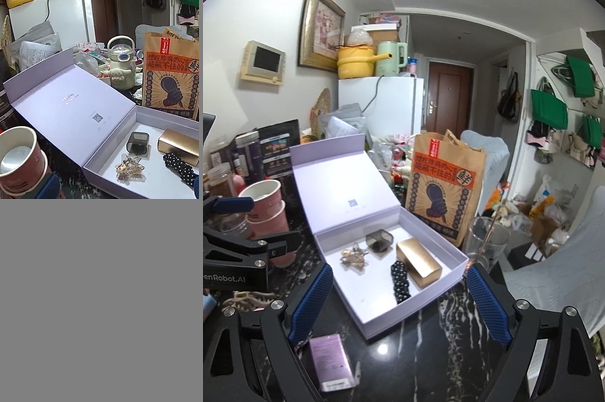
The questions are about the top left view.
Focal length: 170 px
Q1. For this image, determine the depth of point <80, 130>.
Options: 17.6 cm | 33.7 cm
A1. 33.7 cm

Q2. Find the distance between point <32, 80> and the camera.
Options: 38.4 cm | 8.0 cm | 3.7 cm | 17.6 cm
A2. 38.4 cm

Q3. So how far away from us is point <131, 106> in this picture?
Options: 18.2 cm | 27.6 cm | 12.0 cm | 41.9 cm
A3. 41.9 cm

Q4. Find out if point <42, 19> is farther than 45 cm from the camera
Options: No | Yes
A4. Yes

